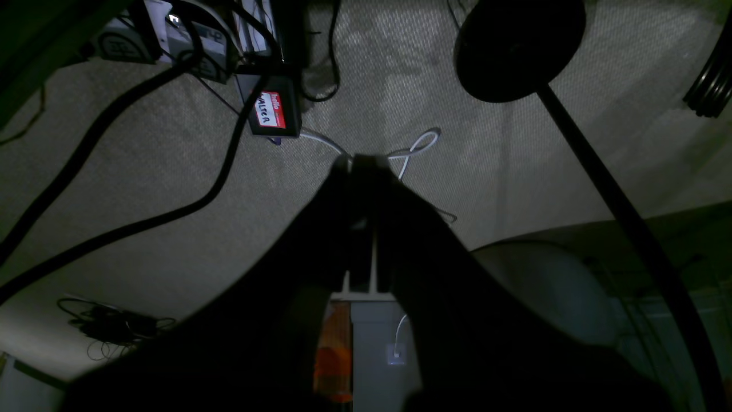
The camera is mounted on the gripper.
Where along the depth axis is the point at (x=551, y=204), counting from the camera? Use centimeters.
96.4 centimeters.
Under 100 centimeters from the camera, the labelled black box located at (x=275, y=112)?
Yes.
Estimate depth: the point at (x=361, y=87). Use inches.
25.3 inches.
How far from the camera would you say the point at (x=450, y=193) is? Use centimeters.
91.1 centimeters.
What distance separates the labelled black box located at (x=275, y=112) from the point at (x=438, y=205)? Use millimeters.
561 millimeters.
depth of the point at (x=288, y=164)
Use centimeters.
81.0 centimeters.
